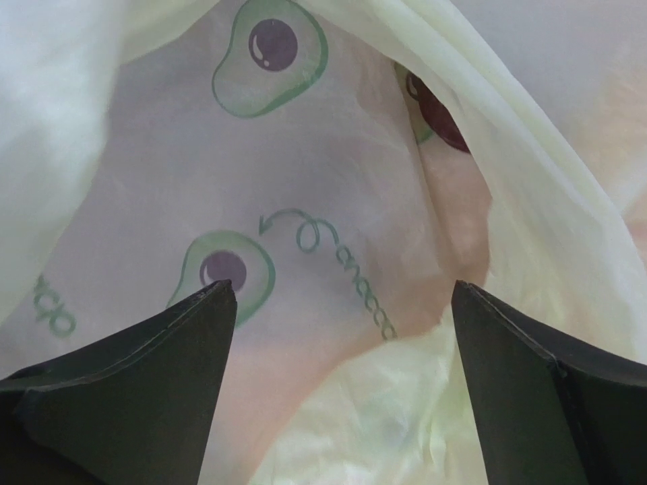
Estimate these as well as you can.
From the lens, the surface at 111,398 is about 3.0 in away.
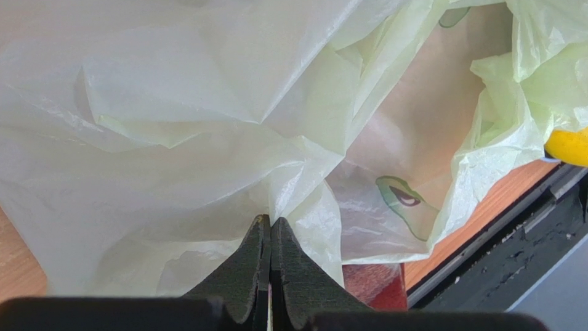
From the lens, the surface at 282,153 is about 6.0 in away.
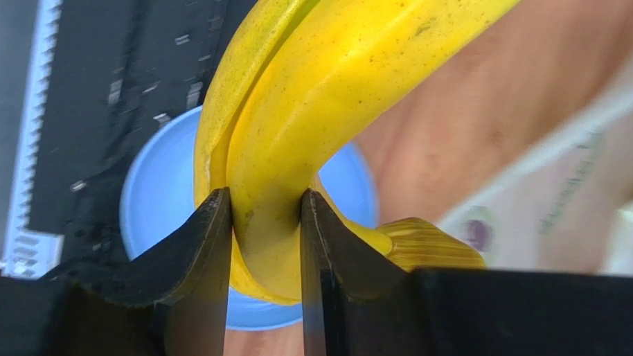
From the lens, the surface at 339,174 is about 14.4 in away.
